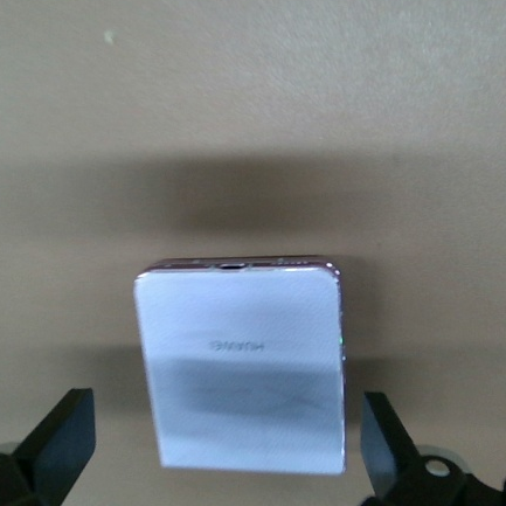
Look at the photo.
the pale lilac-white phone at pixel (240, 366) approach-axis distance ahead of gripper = 0.5 cm
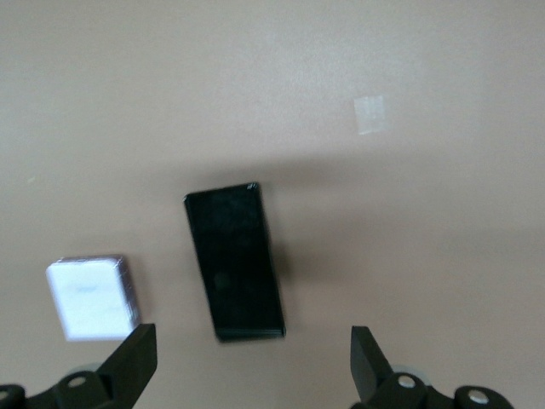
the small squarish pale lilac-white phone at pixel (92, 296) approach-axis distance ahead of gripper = 16.4 cm
